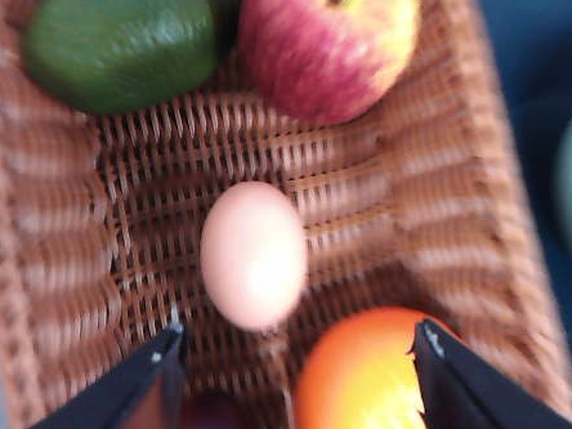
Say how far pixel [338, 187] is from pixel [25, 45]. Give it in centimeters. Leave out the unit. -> 14.3
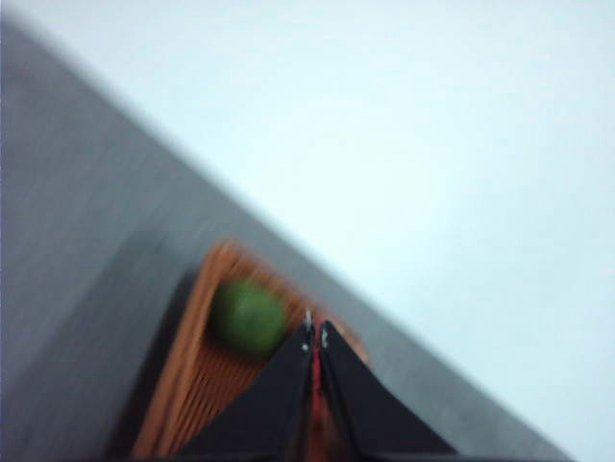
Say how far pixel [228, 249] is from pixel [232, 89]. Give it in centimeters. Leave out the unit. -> 39.0
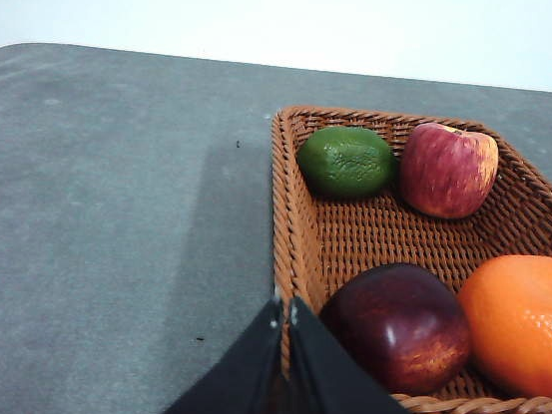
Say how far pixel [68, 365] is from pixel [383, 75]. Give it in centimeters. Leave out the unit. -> 63.1
